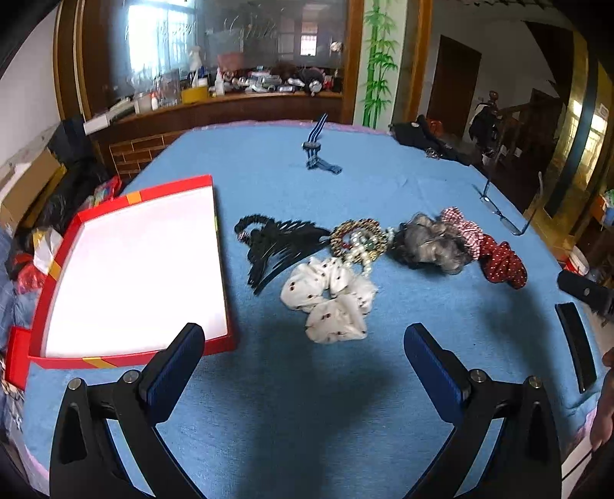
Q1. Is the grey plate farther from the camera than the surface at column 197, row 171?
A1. No grey plate in this image

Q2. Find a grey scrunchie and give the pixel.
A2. column 429, row 243

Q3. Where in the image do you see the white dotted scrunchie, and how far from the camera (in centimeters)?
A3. column 330, row 303, 18.5 cm

